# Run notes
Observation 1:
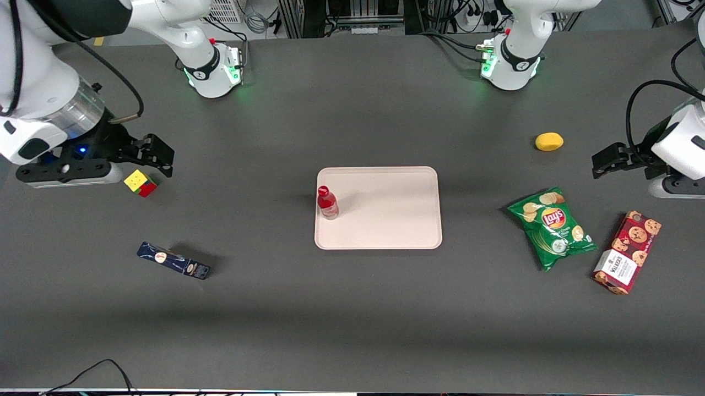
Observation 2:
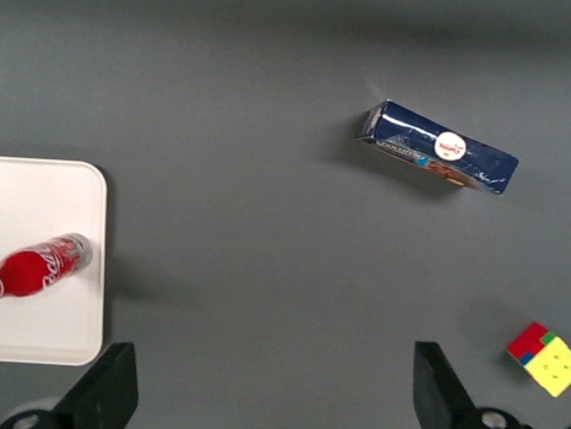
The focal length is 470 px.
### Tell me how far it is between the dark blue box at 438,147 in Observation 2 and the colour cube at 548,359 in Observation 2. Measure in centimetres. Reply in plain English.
My estimate is 31.8 cm.

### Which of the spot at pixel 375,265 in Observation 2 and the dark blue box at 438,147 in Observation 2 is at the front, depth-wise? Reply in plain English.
The dark blue box at 438,147 in Observation 2 is closer.

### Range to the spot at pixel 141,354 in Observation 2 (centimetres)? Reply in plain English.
The depth is 64.4 cm.

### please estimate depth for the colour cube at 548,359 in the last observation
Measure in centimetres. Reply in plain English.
That's 58.4 cm.

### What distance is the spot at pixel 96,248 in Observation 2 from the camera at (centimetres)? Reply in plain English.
Looks like 62.6 cm.

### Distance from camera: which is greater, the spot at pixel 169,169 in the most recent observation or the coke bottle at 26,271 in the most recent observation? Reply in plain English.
The spot at pixel 169,169 in the most recent observation sits farther back.

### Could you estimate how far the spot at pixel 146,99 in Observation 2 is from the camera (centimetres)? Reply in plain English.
About 60.5 cm.

